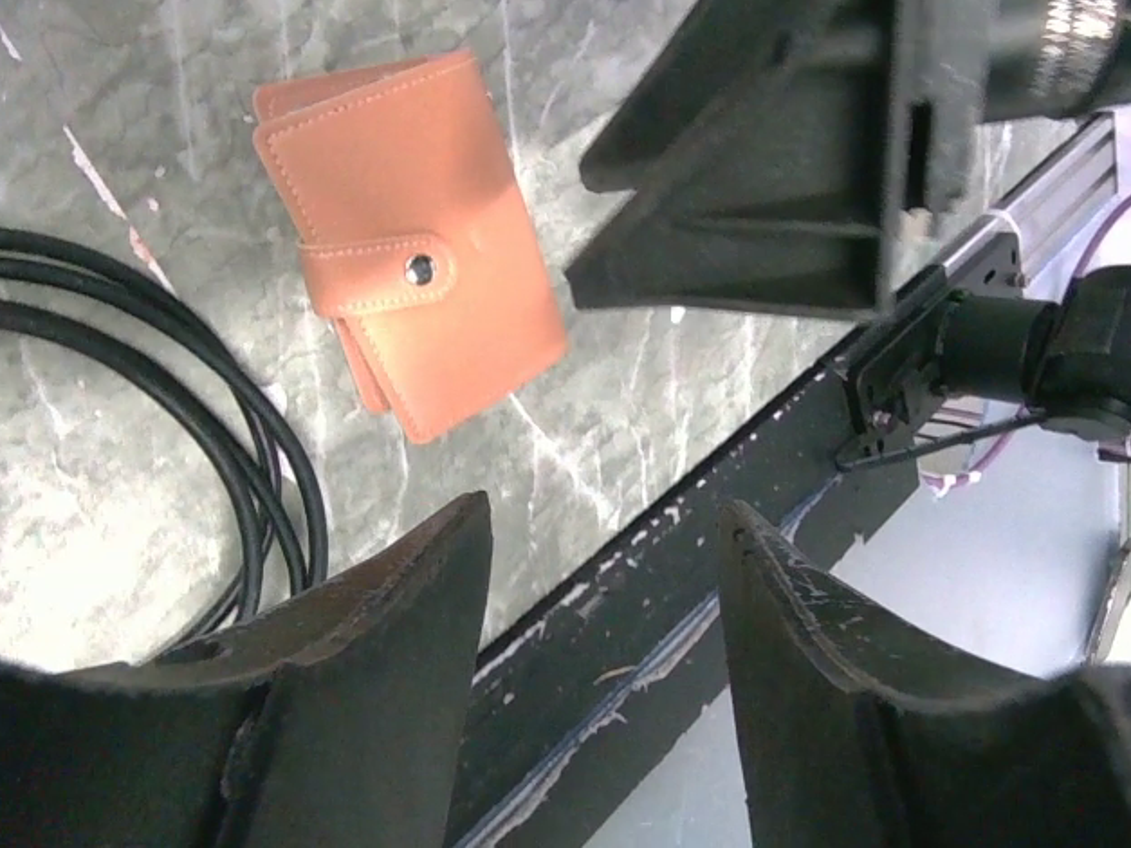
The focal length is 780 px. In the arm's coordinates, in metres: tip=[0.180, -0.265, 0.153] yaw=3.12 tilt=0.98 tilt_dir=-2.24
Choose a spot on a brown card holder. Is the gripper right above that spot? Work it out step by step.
Brown card holder: pixel (379, 143)
Going straight down, the gripper lands at: (326, 418)
Error right in the picture: about 0.009 m
Error up in the picture: about 0.084 m
Picture right, in the arm's axes = (cos(yaw), sin(yaw)) = (cos(3.12), sin(3.12)) = (-1.000, 0.022)
Picture up, in the arm's axes = (-sin(yaw), cos(yaw)) = (-0.022, -1.000)
Move = error right * picture right + error up * picture up = 0.009 * (-1.000, 0.022) + 0.084 * (-0.022, -1.000) = (-0.011, -0.084) m
New position = tip + move = (0.180, -0.265) + (-0.011, -0.084) = (0.169, -0.349) m
Distance to move = sqrt((-0.011)^2 + (-0.084)^2) = 0.085 m
Lined up (within 0.02 m)? 0.085 >= 0.02, so no
